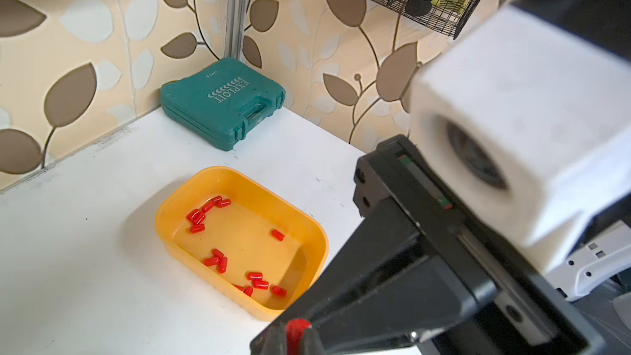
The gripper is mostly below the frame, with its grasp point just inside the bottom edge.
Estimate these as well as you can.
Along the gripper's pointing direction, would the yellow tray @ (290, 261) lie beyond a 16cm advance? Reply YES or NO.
YES
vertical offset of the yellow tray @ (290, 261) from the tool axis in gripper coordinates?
down: 22.8cm
